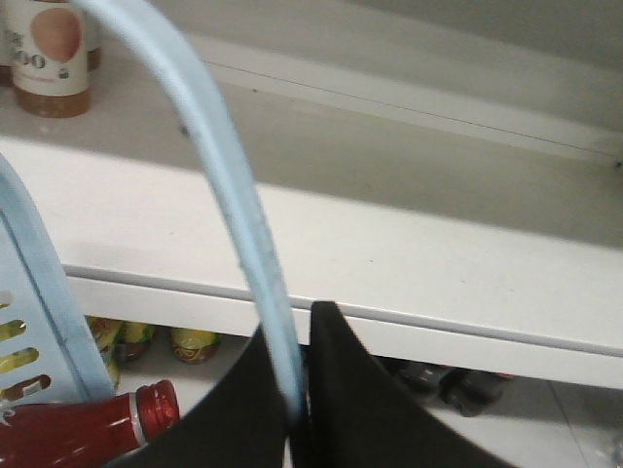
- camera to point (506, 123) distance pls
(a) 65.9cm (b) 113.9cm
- a
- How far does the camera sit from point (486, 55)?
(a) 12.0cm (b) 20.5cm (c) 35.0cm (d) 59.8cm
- d
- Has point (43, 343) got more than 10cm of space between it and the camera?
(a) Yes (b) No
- a
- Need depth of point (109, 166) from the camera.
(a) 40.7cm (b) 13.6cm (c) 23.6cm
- a
